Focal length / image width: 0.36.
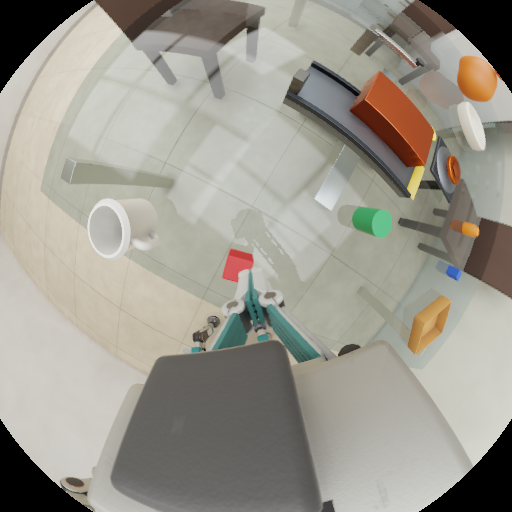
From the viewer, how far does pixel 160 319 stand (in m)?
1.230

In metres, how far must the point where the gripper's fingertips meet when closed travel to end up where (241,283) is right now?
0.020

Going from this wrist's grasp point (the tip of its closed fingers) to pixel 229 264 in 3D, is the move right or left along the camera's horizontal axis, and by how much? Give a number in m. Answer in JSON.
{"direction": "left", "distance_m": 0.037}

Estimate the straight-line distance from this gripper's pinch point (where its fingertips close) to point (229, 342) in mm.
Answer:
77

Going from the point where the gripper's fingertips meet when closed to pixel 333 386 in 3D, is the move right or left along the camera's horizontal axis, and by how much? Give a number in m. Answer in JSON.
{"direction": "right", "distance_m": 0.022}

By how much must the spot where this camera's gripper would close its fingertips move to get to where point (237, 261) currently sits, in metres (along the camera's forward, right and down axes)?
(0.093, -0.025, -0.020)

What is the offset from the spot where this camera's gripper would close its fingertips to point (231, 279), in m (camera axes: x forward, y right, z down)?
(0.101, -0.035, 0.007)

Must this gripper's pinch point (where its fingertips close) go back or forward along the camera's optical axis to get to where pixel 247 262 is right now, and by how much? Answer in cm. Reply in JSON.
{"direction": "forward", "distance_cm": 9.4}

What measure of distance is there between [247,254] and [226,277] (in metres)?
0.050

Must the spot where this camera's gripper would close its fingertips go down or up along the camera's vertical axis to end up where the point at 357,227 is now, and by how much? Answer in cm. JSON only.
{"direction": "up", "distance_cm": 7.8}

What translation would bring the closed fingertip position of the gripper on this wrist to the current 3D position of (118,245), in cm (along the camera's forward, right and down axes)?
(6.3, -21.7, -4.5)

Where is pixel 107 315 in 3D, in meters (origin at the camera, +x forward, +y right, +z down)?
(1.213, -1.349, 0.540)

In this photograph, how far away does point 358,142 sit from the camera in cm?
22.1

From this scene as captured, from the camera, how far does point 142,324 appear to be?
48.96 inches

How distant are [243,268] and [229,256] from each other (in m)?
0.027

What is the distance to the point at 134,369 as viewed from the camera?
1.404 meters

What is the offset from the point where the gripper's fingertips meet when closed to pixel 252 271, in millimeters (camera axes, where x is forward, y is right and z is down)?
(1, -1, -14)

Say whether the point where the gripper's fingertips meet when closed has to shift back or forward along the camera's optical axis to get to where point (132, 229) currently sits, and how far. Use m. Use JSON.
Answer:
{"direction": "forward", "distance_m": 0.032}

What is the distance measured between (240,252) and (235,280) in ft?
0.150

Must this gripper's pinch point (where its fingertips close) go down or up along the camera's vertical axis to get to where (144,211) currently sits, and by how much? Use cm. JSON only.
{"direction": "up", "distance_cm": 9.6}
